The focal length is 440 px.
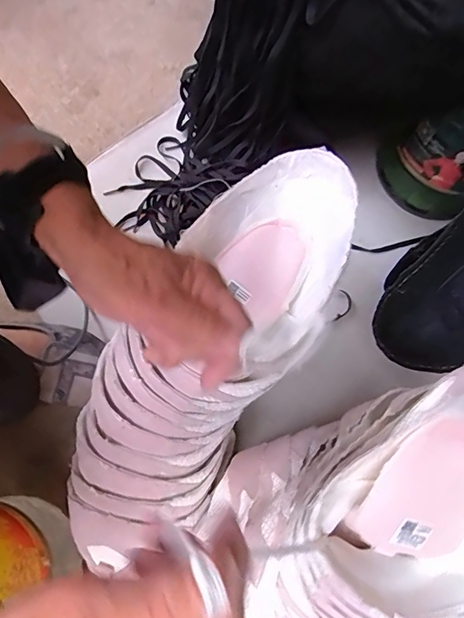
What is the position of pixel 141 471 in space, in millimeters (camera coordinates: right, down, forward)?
(-82, 148, 405)

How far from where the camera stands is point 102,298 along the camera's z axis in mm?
250

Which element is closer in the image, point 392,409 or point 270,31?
point 392,409

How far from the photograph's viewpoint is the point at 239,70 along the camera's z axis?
19.46 inches

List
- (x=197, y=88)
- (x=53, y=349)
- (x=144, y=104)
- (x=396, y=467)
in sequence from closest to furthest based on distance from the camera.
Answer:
(x=396, y=467) → (x=53, y=349) → (x=197, y=88) → (x=144, y=104)

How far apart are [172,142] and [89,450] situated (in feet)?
1.449

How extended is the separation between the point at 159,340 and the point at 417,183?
0.452 metres

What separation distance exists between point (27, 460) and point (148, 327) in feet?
1.239

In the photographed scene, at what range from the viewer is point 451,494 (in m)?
0.307

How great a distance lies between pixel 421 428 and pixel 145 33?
2.465 ft

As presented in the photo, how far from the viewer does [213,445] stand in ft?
1.368

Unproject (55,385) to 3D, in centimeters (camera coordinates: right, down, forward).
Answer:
(-20.0, 8.7, 50.4)

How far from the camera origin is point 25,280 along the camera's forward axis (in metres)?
0.282

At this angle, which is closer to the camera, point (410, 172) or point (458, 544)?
point (458, 544)

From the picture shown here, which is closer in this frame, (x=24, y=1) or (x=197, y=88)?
(x=197, y=88)

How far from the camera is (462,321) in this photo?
0.433 metres

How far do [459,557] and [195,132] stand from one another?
580 mm

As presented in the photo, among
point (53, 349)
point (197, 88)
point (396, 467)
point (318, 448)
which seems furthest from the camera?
point (197, 88)

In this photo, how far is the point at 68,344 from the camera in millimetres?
524

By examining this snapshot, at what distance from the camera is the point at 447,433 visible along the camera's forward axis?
28.9cm

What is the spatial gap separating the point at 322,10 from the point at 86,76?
1.474 ft

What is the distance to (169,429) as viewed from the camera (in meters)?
0.393

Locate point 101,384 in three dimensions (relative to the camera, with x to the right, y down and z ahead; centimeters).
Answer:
(-12.3, 7.1, 41.9)
